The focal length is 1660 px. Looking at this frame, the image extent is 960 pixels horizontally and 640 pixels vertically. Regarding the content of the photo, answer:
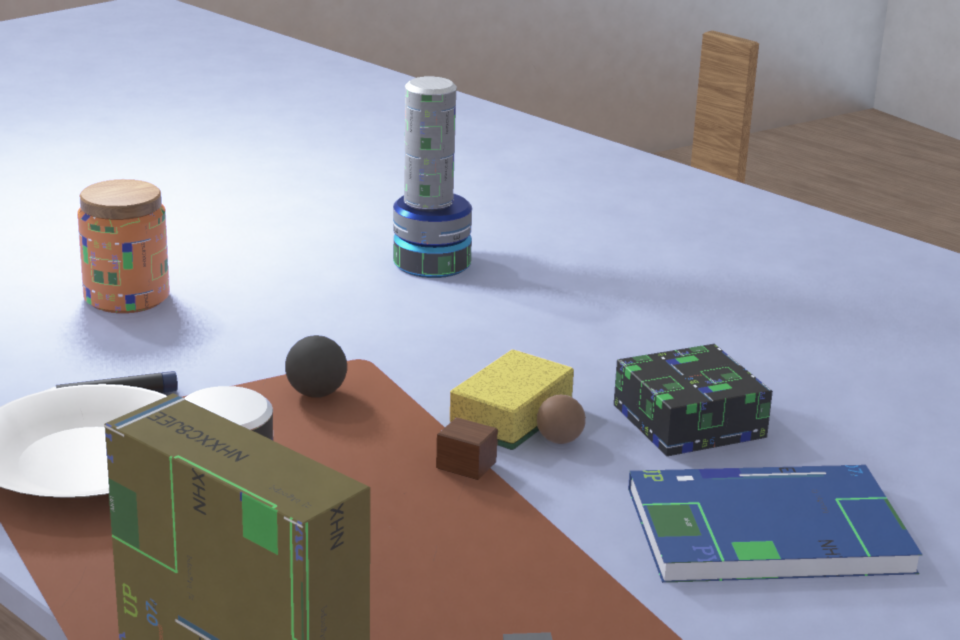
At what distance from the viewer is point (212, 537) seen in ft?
3.322

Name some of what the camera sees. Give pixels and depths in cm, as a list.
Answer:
- box (692, 399): 143.5 cm
- ball (316, 366): 148.3 cm

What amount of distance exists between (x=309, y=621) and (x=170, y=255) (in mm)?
893

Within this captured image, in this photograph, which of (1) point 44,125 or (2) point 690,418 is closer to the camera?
(2) point 690,418

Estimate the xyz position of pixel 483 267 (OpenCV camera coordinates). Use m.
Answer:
(0.004, -0.057, 1.806)

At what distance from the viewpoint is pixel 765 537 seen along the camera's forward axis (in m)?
1.293

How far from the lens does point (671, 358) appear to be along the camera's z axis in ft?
4.945

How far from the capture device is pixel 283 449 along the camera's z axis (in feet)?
3.372

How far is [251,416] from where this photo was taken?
49.22 inches

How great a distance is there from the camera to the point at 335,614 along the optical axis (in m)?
1.002

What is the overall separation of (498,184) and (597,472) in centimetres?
70.2

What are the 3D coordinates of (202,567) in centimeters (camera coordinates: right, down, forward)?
(-17.2, 15.3, 103.0)

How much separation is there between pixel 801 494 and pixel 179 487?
0.559 m

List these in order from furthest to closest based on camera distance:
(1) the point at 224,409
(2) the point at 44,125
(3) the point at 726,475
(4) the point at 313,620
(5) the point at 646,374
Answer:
(2) the point at 44,125 → (5) the point at 646,374 → (3) the point at 726,475 → (1) the point at 224,409 → (4) the point at 313,620

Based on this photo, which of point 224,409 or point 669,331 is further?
point 669,331

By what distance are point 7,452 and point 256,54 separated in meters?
1.246

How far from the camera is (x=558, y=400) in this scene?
56.61 inches

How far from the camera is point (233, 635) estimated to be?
103.1 cm
